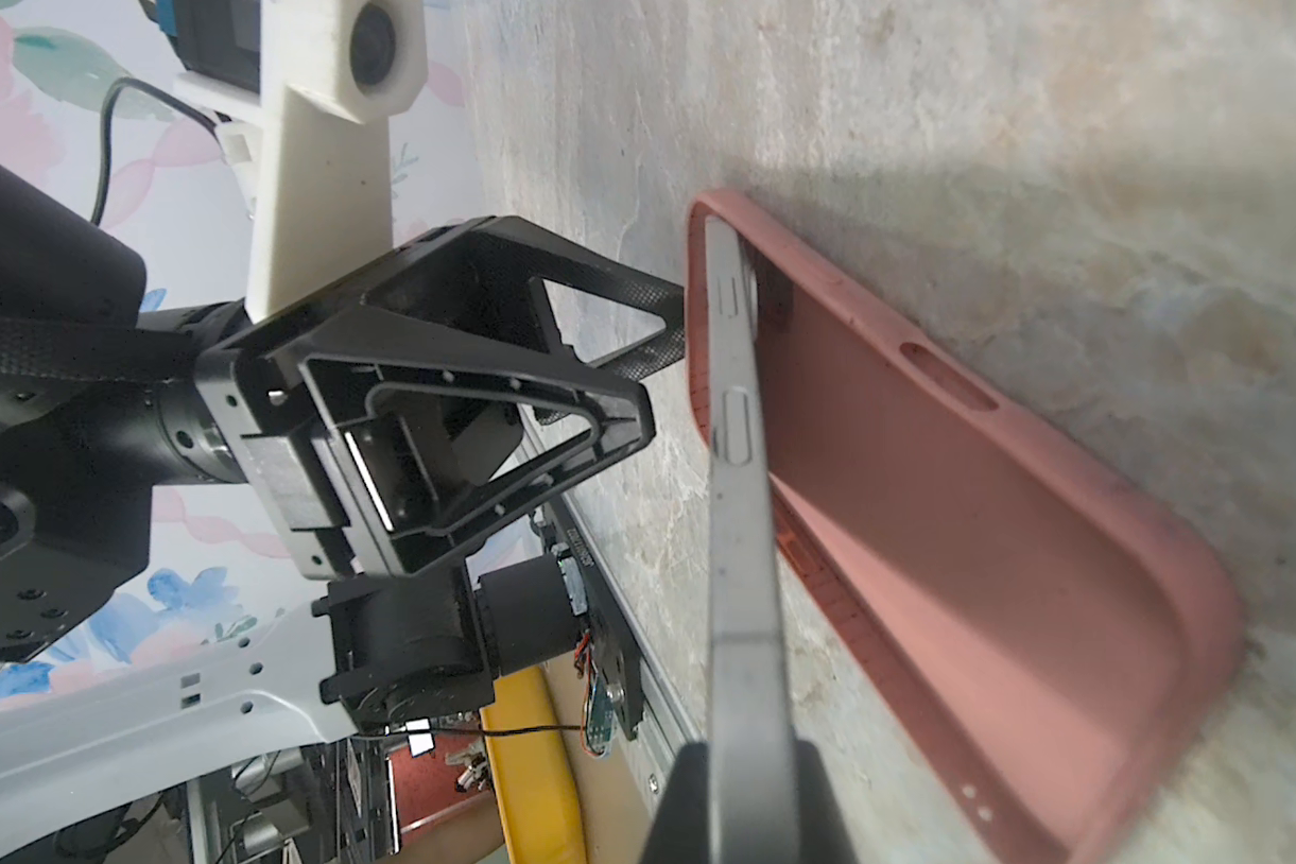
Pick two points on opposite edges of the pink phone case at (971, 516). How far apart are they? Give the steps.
Actual size ≈ 13.0 cm
Edges: (753, 203), (1158, 784)
Apparent size = √((1158 − 753)² + (784 − 203)²) = 708 px
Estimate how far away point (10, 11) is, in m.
0.48
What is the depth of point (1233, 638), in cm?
8.9
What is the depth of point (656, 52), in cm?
22.2
